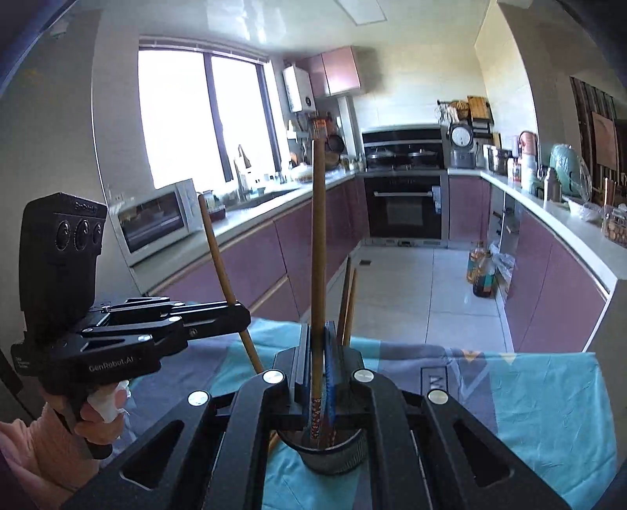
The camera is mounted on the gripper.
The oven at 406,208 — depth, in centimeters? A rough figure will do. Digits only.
208

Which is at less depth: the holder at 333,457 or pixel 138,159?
holder at 333,457

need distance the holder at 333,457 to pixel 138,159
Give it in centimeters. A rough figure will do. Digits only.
141

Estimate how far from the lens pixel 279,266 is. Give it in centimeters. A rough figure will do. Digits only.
123

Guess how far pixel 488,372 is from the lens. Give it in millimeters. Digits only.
246

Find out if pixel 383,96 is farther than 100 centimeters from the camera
Yes.

